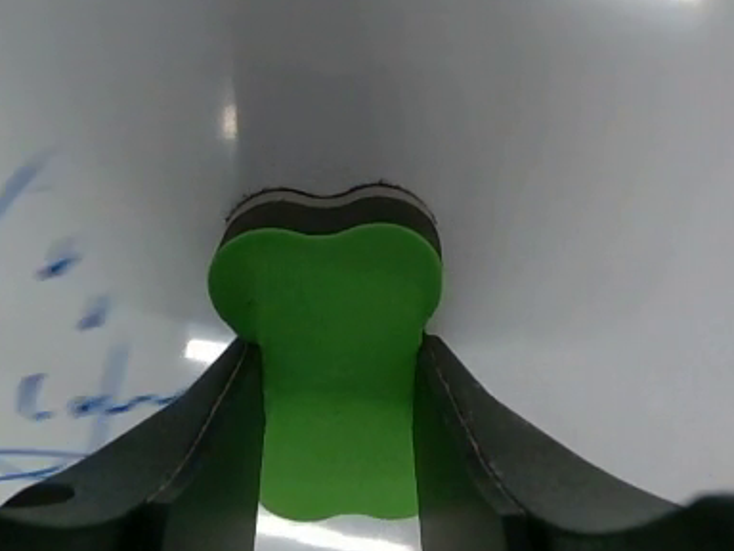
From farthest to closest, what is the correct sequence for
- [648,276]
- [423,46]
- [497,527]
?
1. [648,276]
2. [423,46]
3. [497,527]

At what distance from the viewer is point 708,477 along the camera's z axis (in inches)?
7.06

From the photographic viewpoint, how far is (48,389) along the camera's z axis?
167 millimetres

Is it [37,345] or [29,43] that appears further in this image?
[37,345]

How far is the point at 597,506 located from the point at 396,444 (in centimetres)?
7.8

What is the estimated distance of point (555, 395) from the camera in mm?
166

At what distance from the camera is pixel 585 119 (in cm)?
13.2

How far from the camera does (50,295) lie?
154mm

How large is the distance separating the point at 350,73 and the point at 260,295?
0.137ft

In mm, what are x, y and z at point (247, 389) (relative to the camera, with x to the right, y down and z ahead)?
(-19, 18, 118)

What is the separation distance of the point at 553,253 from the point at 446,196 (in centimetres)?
2.5

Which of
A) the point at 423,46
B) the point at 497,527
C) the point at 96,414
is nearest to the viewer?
the point at 497,527

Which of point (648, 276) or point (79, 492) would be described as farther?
point (648, 276)

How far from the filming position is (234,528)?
0.104 meters

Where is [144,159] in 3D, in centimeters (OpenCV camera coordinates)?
(-4.1, -2.1, 13.7)

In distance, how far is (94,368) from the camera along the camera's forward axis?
164 mm

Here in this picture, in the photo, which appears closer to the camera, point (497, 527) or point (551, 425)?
point (497, 527)

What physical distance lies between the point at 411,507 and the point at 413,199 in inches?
2.49

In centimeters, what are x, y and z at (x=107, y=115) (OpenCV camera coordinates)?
(-4.7, -2.9, 13.2)

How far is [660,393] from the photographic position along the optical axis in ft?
0.543

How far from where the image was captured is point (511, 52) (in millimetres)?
126

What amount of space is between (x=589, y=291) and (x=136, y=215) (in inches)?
3.58
